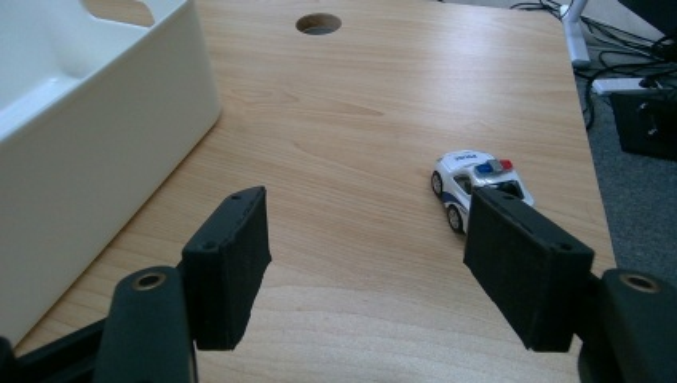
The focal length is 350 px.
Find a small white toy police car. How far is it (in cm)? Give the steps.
Position in the image: (468, 169)
Endpoints: (441, 198), (512, 169)
Size in pixels = sqrt((512 - 441)^2 + (198 - 169)^2) = 77 px
Real size: about 4.2 cm
Distance from the camera = focal length * real size / size in pixels = 350 * 4.2 / 77 = 19.1 cm
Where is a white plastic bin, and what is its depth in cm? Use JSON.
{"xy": [110, 106], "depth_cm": 16.9}
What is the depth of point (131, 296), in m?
0.062
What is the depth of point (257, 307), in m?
0.182
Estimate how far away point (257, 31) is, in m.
0.369
